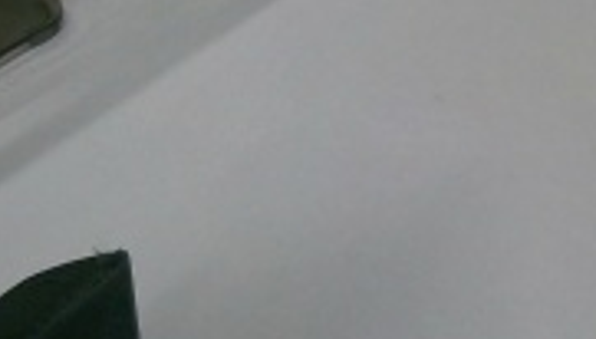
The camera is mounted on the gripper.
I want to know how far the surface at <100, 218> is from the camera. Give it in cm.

Around 16.5 centimeters.

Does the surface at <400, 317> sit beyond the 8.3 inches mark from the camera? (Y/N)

N

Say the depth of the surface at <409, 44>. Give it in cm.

20.3 centimeters.

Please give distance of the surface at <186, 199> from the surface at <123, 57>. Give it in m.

About 0.053 meters apart.

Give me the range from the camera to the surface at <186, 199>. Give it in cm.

Approximately 16.8 centimeters.

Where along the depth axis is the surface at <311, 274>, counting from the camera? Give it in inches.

Somewhere near 6.0 inches.

